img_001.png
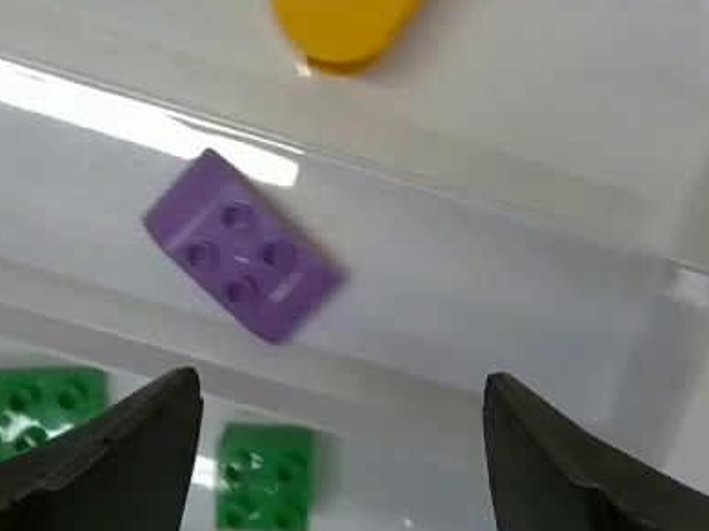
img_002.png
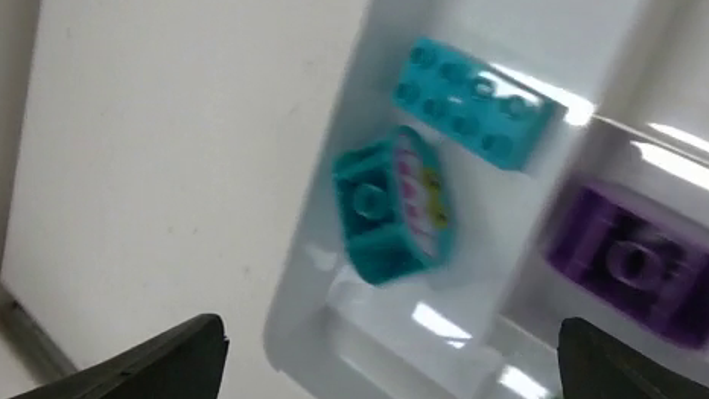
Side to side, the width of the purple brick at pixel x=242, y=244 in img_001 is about 3.4 cm.
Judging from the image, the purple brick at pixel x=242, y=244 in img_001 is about 5.9 cm long.
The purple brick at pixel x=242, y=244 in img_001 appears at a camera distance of 21.6 cm.
